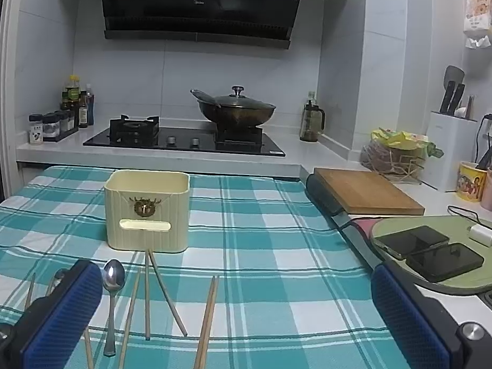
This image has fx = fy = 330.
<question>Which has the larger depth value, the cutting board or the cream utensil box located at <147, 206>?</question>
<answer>cutting board</answer>
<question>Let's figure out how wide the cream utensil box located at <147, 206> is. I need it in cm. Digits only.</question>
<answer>15.7</answer>
